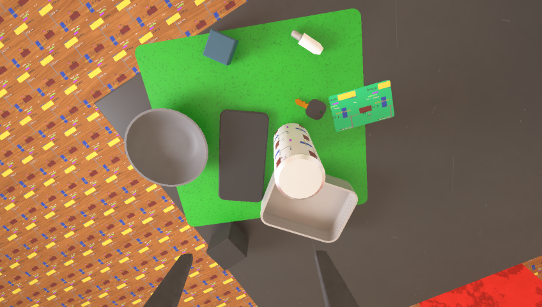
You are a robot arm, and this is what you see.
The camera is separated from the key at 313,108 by 38.8 centimetres.
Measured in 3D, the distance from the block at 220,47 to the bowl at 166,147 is 17.0 centimetres.
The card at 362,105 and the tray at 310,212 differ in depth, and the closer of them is the card.
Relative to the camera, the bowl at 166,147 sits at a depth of 40.8 centimetres.
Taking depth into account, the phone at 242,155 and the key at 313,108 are 12.3 centimetres apart.
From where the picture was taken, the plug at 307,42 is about 34.7 centimetres away.
